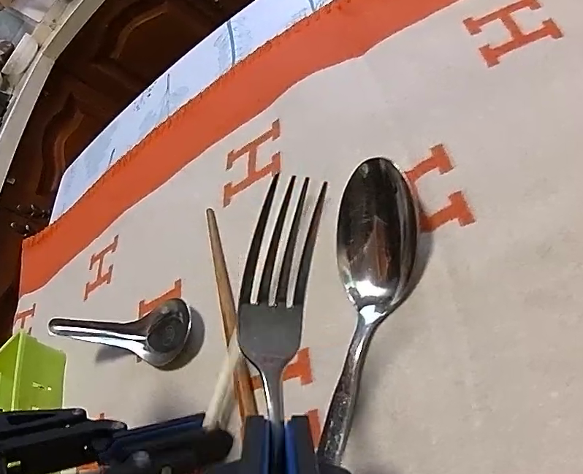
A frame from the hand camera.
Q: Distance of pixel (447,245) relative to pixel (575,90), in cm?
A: distance from pixel (575,90) to pixel (447,245) is roughly 9.5 cm
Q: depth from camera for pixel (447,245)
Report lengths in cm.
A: The estimated depth of pixel (447,245) from the camera is 17.2 cm.
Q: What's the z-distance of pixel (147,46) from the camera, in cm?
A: Measured from the camera, pixel (147,46) is 84.6 cm away.
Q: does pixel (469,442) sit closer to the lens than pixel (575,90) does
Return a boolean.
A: True
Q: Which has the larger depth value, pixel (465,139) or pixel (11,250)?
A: Depth comparison of pixel (465,139) and pixel (11,250): the farther is pixel (11,250).
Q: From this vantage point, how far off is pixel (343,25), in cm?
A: Pixel (343,25) is at a depth of 28.5 cm.
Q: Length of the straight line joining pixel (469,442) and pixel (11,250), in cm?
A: Measured point to point, pixel (469,442) and pixel (11,250) are 67.2 cm apart.
